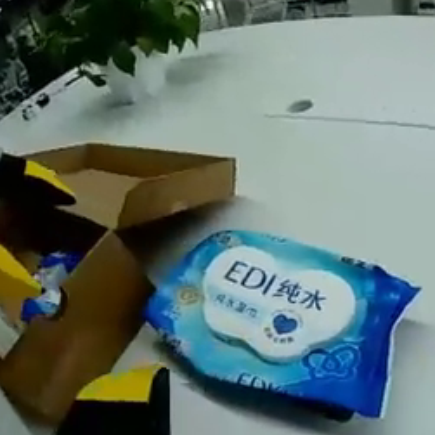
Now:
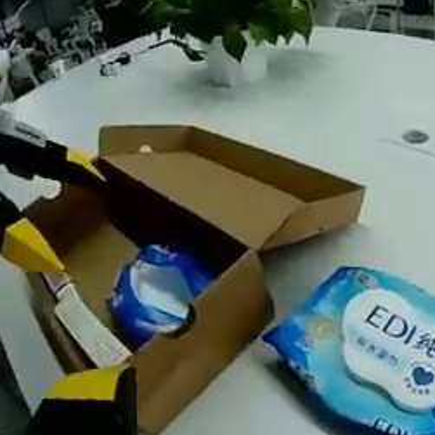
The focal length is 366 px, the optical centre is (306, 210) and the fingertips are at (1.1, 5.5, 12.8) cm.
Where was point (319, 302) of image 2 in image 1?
[186, 271]
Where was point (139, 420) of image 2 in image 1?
[41, 407]
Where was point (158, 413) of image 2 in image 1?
[57, 398]
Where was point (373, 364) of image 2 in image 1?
[232, 319]
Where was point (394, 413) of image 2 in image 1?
[258, 365]
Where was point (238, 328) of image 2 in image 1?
[124, 309]
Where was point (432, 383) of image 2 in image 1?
[295, 330]
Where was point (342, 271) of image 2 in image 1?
[209, 238]
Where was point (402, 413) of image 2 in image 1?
[267, 364]
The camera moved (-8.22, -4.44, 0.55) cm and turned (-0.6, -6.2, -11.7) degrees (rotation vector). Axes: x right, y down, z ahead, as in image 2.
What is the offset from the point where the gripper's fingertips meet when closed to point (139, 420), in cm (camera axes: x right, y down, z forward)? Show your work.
Same point in image 1: (41, 407)
Lens distortion: large, but it has little effect on this depth
Corrected for the turn = (41, 407) rotated by (0.6, 6.2, 11.7) degrees = (68, 339)
Shift in y = 339 − 420 = -81 px
Pixels from centre = 339 − 210 = 129 px
Depth = (focal length × move down − pixels from centre × move ahead) ÷ shift = (366 × (-4.44) − 129 × 0.55) ÷ (-81) = (-1625.04 − 70.95) ÷ (-81) = -1695.99 ÷ (-81) = 20.9 cm
Right of the camera ≈ -11.9 cm
Down from the camera ≈ 14.9 cm
Offset = (right, down, depth) − fingertips = (-11.9, 14.9, 20.9) − (1.1, 5.5, 12.8) = (-13.0, 9.4, 8.1) cm
Between the fingers? no
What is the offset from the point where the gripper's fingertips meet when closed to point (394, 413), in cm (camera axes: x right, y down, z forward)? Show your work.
Same point in image 1: (258, 365)
Lens distortion: too large to triangulate
Depth by eye ≈ 20.7 cm
Right of the camera ≈ 5.7 cm
Down from the camera ≈ 13.3 cm
Offset = (right, down, depth) − fingertips = (5.7, 13.3, 20.7) − (1.1, 5.5, 12.8) = (4.6, 7.8, 7.9) cm
Between the fingers? no
